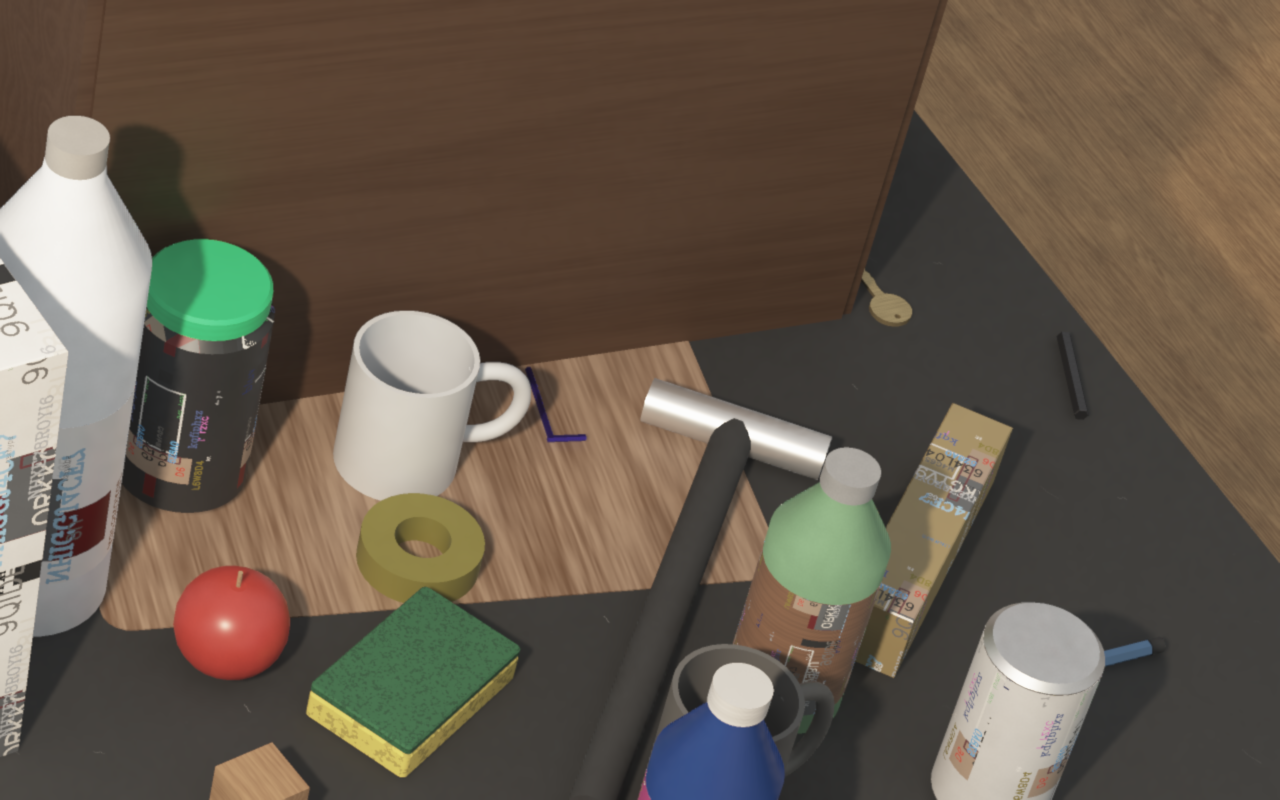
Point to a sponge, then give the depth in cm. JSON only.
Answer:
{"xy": [413, 681], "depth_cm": 202.3}

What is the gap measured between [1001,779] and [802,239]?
16.02 inches

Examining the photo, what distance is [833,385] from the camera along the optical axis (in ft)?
7.55

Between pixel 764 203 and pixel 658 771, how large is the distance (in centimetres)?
48.8

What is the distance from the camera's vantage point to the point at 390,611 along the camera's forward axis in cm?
209.2

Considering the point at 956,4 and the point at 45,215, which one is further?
the point at 956,4

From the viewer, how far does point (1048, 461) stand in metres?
2.29

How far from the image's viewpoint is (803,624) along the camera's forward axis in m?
2.03

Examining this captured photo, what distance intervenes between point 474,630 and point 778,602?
0.550 feet

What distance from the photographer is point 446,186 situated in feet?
6.98

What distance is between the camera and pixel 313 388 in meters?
2.20

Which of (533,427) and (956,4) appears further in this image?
(956,4)

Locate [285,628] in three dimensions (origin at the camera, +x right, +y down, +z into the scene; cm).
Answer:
(-18.8, 12.1, 201.4)

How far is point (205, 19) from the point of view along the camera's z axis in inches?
77.57

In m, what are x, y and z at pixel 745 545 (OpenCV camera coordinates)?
(0.061, 0.084, 2.184)

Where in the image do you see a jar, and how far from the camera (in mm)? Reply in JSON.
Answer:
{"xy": [198, 376], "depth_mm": 2038}

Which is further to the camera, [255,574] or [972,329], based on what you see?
[972,329]

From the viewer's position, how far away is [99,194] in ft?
6.11

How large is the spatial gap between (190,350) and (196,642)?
0.16 meters
